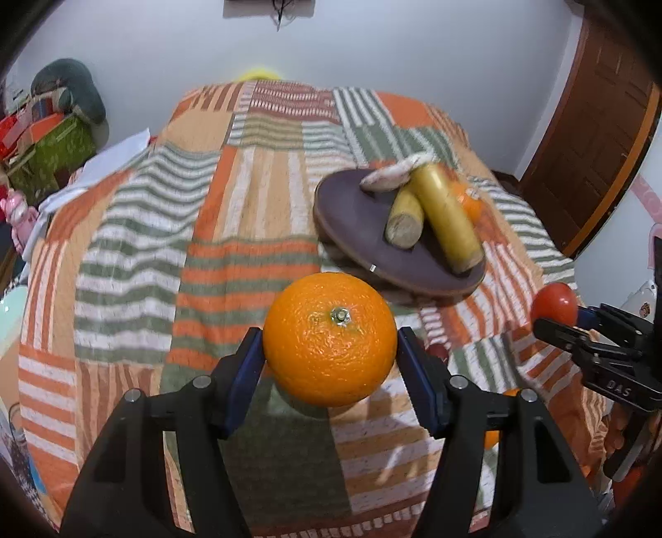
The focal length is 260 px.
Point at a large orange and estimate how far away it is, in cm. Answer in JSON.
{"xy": [329, 329], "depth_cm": 9.7}
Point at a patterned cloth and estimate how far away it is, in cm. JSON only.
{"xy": [155, 271], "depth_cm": 16.4}
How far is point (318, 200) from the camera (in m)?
0.228
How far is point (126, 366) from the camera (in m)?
0.123
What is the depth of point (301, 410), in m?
0.141
